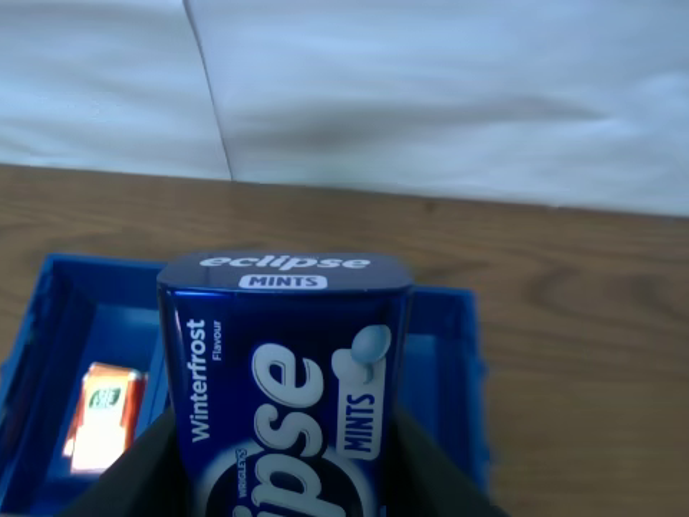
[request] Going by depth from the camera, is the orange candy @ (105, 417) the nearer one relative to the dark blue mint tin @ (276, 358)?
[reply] no
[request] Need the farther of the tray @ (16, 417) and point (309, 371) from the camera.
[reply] The tray @ (16, 417) is further away.
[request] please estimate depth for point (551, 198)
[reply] It's about 45.8 cm away.
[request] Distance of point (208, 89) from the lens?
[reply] Its depth is about 34.2 cm.
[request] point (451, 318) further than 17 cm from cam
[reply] yes
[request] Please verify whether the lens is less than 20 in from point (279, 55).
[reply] yes
